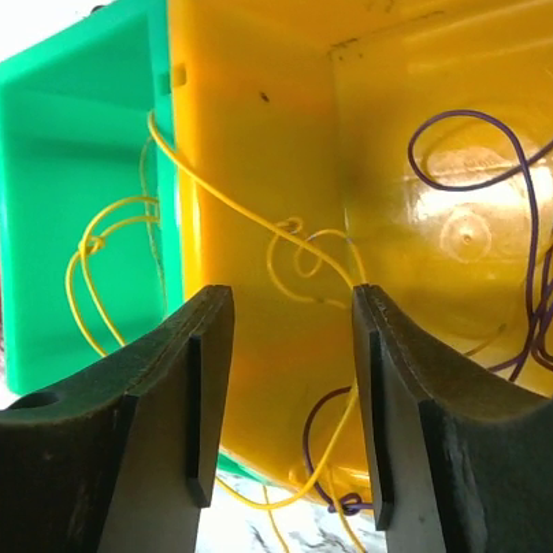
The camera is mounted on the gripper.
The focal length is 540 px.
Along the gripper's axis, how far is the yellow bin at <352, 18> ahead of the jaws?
Around 9.6 cm to go.

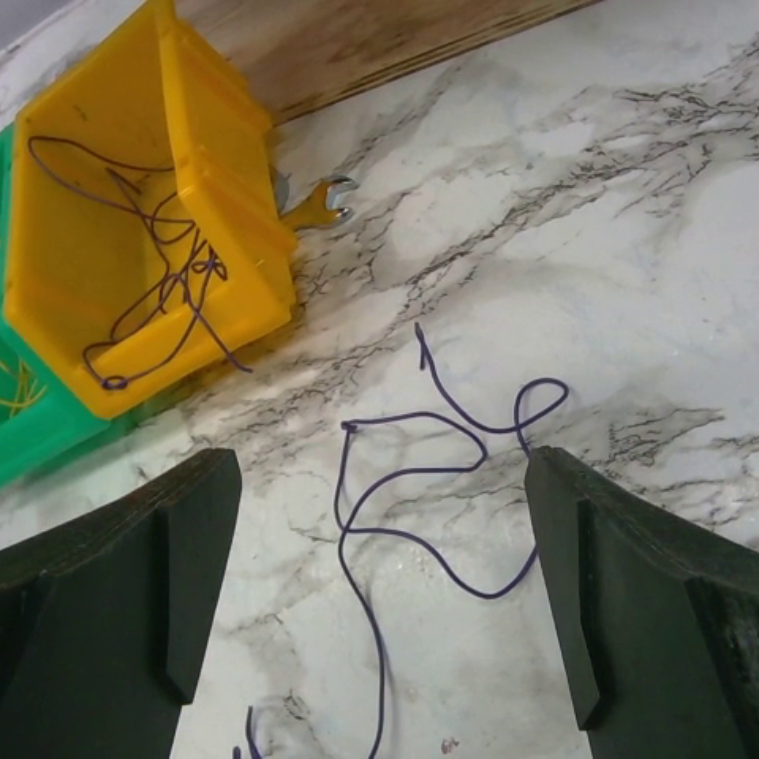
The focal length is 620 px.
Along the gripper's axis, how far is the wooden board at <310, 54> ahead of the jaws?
Around 30.4 cm to go.

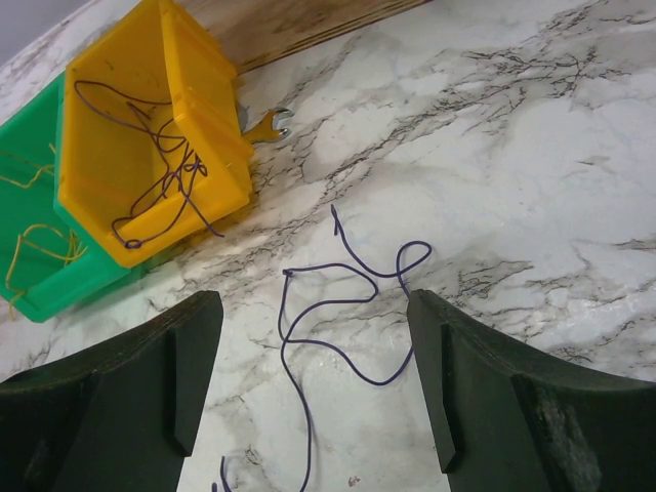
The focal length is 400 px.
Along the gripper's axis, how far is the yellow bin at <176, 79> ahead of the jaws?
Around 16.6 cm to go.

